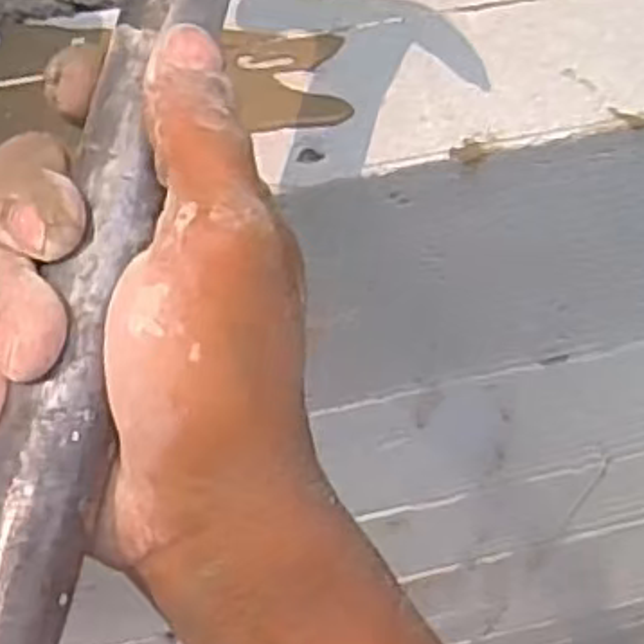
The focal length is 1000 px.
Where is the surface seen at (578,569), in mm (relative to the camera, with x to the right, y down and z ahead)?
(269, 260, 1065)

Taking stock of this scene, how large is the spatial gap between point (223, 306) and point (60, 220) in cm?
4.1

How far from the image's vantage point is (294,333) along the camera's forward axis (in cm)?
20.7

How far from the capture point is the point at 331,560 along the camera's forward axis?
0.722ft

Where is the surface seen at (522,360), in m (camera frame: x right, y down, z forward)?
(0.103, 0.020, 0.520)

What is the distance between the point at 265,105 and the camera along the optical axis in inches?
14.00

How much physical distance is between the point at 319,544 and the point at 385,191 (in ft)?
0.554

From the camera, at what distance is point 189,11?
0.769ft

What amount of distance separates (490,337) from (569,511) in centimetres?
35.5

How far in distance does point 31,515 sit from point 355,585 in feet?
0.244

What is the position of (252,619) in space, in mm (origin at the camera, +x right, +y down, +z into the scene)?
(-15, 66, 223)

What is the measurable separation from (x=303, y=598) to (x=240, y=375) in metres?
0.058

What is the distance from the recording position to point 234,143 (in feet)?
0.695

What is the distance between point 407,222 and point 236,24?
98 millimetres

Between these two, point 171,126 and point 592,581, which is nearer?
point 171,126

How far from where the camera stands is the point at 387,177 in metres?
0.348

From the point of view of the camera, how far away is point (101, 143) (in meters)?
0.222

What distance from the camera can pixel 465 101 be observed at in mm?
358

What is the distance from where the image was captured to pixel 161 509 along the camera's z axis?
0.683 ft
